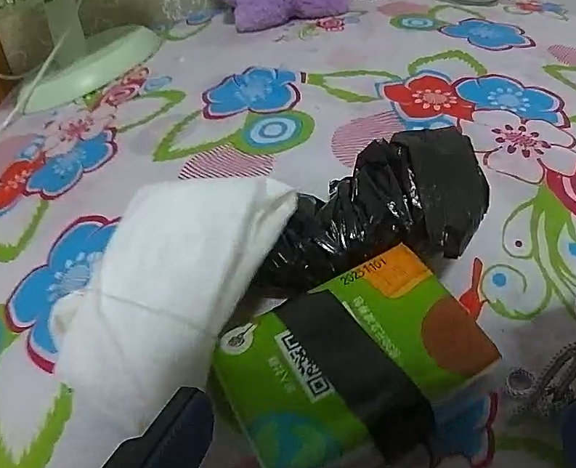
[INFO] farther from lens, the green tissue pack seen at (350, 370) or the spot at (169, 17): the spot at (169, 17)
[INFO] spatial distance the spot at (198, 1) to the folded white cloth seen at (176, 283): 50.4 centimeters
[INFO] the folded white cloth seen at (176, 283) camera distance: 13.0 centimeters
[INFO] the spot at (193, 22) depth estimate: 49.3 centimeters
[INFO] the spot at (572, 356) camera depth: 11.5 centimeters
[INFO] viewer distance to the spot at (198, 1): 51.5 centimeters
